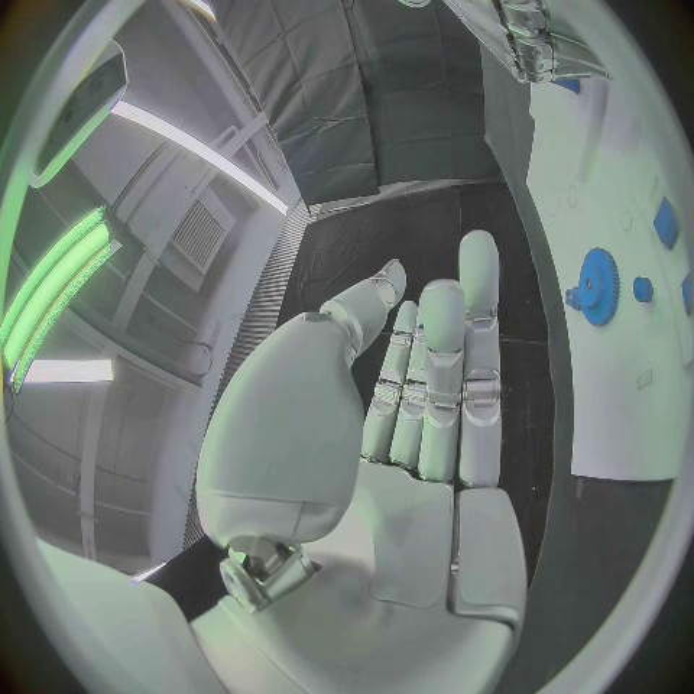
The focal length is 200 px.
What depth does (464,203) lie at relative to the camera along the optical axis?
828 millimetres

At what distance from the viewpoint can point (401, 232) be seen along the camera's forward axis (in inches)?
37.16

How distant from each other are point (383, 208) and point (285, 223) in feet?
3.216

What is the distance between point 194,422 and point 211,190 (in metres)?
1.757

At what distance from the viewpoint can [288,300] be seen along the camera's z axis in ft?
3.809

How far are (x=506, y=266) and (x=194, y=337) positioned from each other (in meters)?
2.303

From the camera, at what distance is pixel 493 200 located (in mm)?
756

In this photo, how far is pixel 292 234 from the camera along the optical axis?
1440 millimetres

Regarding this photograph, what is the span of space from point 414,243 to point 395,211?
26.0 centimetres

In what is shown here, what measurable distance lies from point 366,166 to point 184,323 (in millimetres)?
1820

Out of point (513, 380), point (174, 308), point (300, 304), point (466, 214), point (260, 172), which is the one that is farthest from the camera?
point (260, 172)

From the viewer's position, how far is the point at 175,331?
135.5 centimetres

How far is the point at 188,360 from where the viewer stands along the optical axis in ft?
4.673

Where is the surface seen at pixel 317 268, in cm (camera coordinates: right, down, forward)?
(-19.9, -38.6, 113.6)

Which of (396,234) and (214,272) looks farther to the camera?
(214,272)

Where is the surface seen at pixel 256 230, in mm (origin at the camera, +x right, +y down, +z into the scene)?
(-990, -995, 1802)

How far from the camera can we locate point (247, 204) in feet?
6.249

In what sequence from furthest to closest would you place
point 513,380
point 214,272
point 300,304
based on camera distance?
point 214,272, point 300,304, point 513,380

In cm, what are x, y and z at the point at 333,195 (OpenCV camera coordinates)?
(-11.9, -83.9, 120.0)

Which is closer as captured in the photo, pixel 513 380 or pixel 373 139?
pixel 513 380

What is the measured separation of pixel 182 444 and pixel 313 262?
59.56 inches

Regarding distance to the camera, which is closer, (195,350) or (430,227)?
(430,227)

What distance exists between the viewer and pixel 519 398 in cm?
52.4
